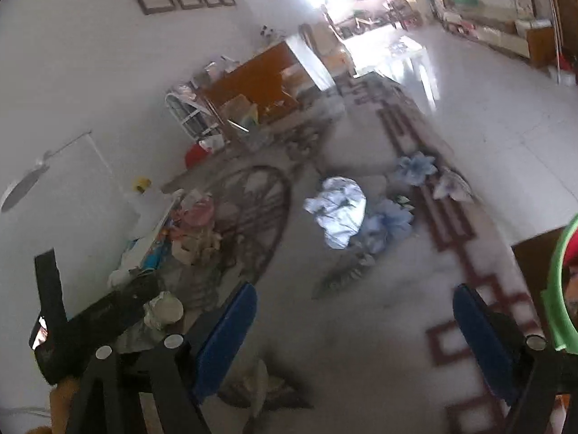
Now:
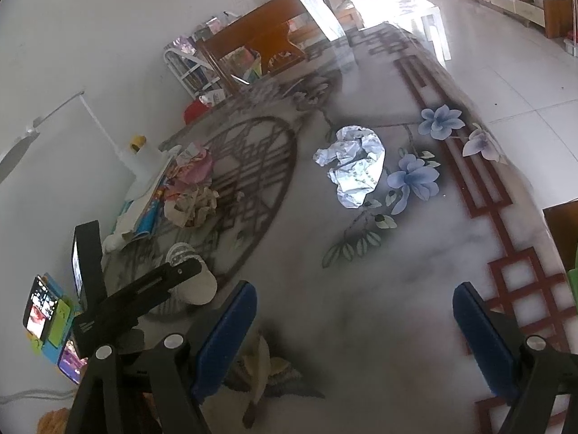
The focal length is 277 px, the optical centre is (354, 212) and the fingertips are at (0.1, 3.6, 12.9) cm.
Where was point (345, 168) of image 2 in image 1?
[330, 214]
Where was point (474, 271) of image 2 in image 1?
[441, 298]
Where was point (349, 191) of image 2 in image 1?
[335, 234]
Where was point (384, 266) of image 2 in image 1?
[365, 296]
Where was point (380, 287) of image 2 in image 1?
[361, 313]
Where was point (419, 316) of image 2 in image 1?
[393, 336]
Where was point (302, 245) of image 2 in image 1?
[295, 280]
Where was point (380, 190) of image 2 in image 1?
[362, 232]
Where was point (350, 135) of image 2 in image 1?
[335, 185]
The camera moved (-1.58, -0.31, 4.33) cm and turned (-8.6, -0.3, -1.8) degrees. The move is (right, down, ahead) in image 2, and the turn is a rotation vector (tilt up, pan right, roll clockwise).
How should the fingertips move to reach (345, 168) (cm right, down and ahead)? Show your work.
In image 1: (330, 214)
Lens distortion: small
Without the rotation = (330, 214) rotated by (8.6, 0.3, 1.8) degrees = (332, 171)
Disparity in x = 332 − 345 = -13 px
Pixels from centre = 332 − 354 = -22 px
Depth = (focal length × move right − pixels from centre × move ahead) / disparity = (277 × (-1.58) − (-22) × 4.33) / (-13) = (-437.66 − (-95.26)) / (-13) = -342.4 / (-13) = 26.3 cm
Right of the camera = (x − centre x) × depth / focal length = (345 − 354) × 26.3 / 277 = -0.9 cm
Down from the camera = (y − centre y) × depth / focal length = (168 − 212) × 26.3 / 277 = -4.2 cm
Offset = (right, down, depth) − fingertips = (-0.9, -4.2, 26.3) − (0.1, 3.6, 12.9) = (-1.0, -7.8, 13.4) cm
Between the fingers? no
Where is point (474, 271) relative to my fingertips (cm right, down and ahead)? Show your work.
In image 1: (441, 298)
Lens distortion: too large to triangulate
Estimated depth ≈ 19.5 cm
Right of the camera ≈ 9.3 cm
Down from the camera ≈ 4.6 cm
Offset = (right, down, depth) − fingertips = (9.3, 4.6, 19.5) − (0.1, 3.6, 12.9) = (9.2, 1.0, 6.6) cm
Between the fingers? no
